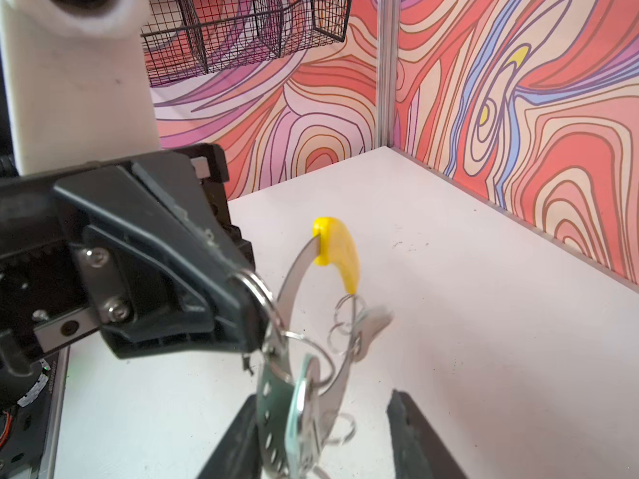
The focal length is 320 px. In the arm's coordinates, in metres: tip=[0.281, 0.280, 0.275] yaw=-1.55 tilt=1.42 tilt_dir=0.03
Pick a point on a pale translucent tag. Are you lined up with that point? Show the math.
Pale translucent tag: at (296, 418)
Spot straight below the gripper: (320, 421)
Error right in the picture ≈ -0.005 m
Error up in the picture ≈ -0.007 m
Picture right, in the arm's axes = (cos(yaw), sin(yaw)) = (cos(-1.55), sin(-1.55)) = (0.021, -1.000)
Picture up, in the arm's axes = (-sin(yaw), cos(yaw)) = (1.000, 0.021)
Move = error right · picture right + error up · picture up = -0.005 · (0.021, -1.000) + (-0.007) · (1.000, 0.021) = (-0.007, 0.005) m
Target = tip + move = (0.281, 0.280) + (-0.007, 0.005) = (0.274, 0.285) m
Distance to move = √((-0.007)² + 0.005²) = 0.009 m
Lined up (within 0.02 m)? 0.009 < 0.02, so yes
